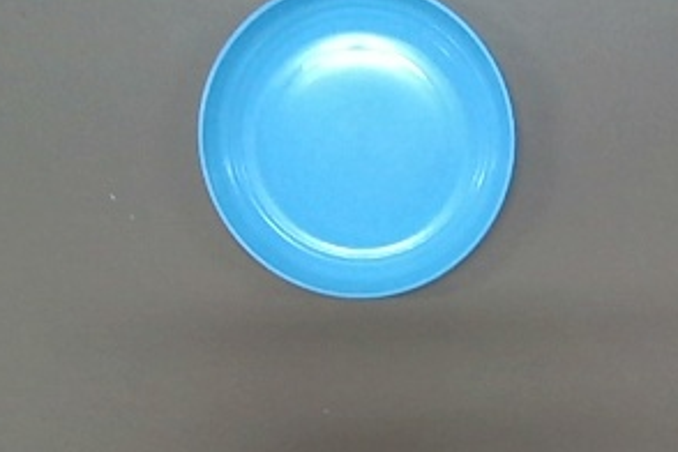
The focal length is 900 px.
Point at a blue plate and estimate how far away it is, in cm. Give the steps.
Position in the image: (353, 137)
Edges: (199, 138), (515, 138)
Span in the image = 515 - 199 = 316 px
Physical span ~ 19.7 cm
Depth = focal length * physical span / span in the image = 900 * 19.7 / 316 = 56.1 cm
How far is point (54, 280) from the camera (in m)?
0.603
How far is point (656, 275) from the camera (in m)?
0.603
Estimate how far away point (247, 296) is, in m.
0.606
